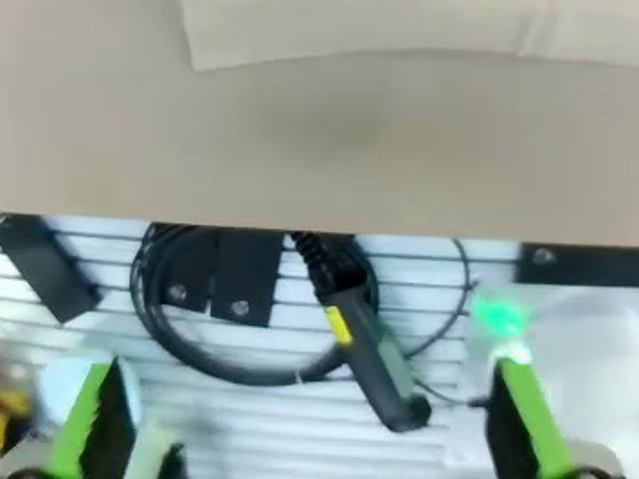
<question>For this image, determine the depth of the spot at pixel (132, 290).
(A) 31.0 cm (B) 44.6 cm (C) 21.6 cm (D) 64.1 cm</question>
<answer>(D)</answer>
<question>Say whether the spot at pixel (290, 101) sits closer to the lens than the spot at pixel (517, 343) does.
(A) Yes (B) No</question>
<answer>(A)</answer>
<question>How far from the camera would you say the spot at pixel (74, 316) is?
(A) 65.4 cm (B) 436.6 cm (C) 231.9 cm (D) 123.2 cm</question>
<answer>(A)</answer>
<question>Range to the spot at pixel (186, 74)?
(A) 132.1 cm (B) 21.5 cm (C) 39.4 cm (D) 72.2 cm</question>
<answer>(C)</answer>
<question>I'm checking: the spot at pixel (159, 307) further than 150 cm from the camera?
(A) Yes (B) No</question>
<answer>(B)</answer>
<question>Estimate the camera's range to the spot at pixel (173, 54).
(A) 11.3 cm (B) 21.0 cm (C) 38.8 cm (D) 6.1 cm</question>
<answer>(C)</answer>
